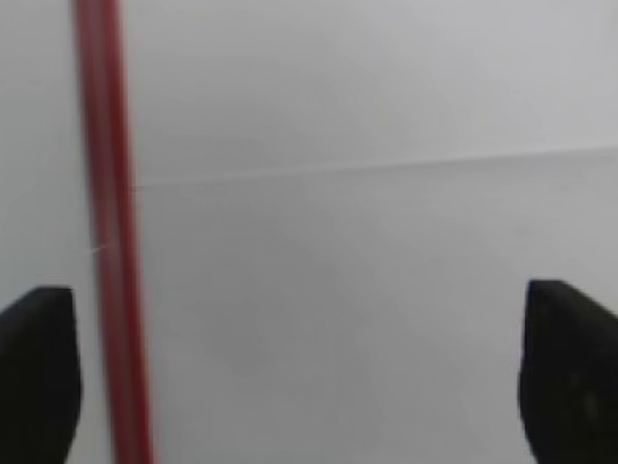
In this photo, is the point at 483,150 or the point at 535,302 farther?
the point at 483,150

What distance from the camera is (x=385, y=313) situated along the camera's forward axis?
0.21 m

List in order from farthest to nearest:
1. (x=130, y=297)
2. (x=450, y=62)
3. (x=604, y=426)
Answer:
(x=130, y=297), (x=450, y=62), (x=604, y=426)

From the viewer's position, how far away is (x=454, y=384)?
0.22 m

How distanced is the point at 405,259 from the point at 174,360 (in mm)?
70

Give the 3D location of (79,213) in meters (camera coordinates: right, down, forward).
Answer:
(-0.060, -0.005, 0.203)

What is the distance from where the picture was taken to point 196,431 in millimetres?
224

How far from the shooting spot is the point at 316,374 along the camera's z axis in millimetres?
219

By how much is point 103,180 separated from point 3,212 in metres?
0.03

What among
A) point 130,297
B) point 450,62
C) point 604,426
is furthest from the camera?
point 130,297

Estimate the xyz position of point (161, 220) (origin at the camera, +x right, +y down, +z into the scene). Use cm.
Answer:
(-3.9, -0.3, 20.4)

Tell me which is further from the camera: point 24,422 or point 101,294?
point 101,294

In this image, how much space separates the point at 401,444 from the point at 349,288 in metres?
0.05

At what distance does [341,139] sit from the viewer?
197 mm

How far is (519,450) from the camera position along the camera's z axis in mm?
228

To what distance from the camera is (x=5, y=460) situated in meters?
0.10

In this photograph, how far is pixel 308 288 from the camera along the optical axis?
21.0 cm

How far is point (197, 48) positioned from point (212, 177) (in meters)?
0.03

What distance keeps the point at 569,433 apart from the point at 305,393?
121 mm

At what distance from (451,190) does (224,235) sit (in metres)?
0.06

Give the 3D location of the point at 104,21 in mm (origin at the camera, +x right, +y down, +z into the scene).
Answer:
(-50, -52, 186)

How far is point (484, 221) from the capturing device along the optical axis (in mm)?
205

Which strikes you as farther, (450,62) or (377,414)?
(377,414)
